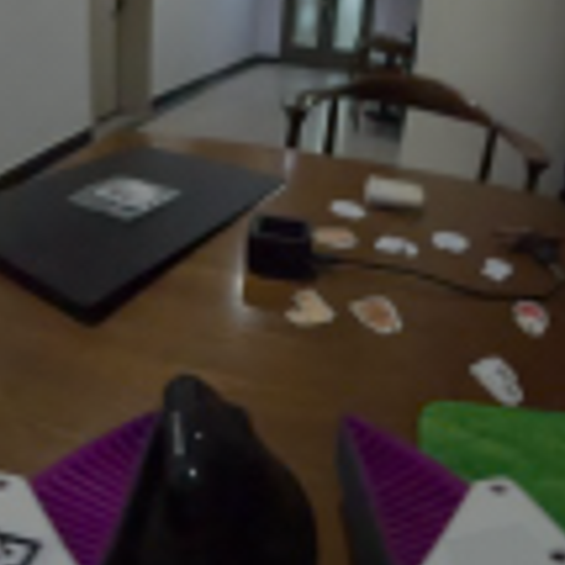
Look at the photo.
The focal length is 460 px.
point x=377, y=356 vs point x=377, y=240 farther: point x=377, y=240
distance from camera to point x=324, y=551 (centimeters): 18.2
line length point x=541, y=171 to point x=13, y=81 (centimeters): 232.0
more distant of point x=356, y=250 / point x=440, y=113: point x=440, y=113
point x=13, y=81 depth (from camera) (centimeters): 189.8
